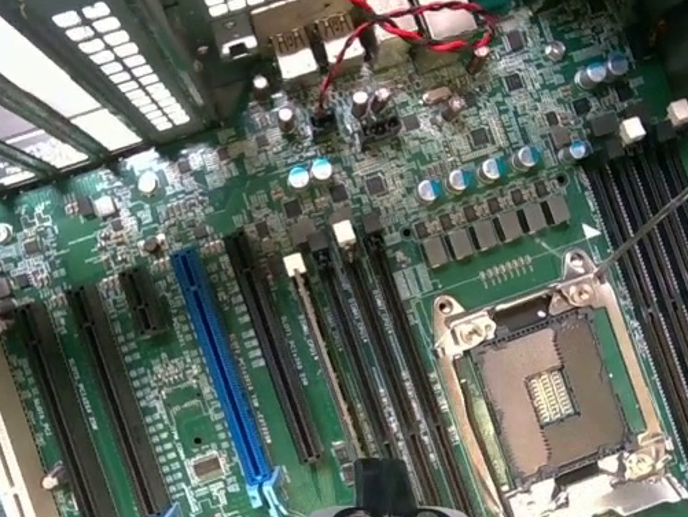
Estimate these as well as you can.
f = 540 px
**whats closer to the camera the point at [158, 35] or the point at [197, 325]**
the point at [158, 35]

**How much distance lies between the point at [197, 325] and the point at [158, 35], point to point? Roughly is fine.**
approx. 100 mm

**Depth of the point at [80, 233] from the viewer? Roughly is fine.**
approx. 207 mm

